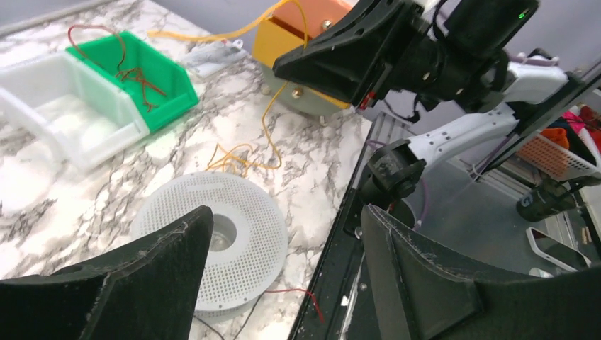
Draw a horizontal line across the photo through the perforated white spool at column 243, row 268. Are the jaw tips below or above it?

above

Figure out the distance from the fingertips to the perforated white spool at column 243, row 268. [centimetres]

26.9

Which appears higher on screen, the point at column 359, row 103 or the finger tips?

the point at column 359, row 103

